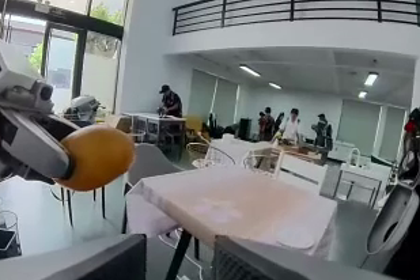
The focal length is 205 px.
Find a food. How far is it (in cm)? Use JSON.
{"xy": [94, 157], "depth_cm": 18.5}
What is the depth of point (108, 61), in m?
4.553
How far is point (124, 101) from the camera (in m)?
4.804
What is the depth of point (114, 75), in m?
4.761
